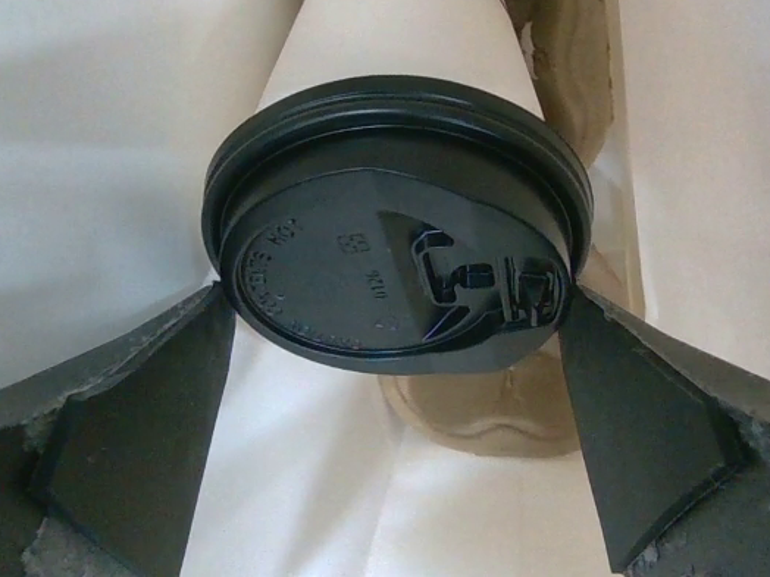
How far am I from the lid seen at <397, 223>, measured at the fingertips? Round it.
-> 3 cm.
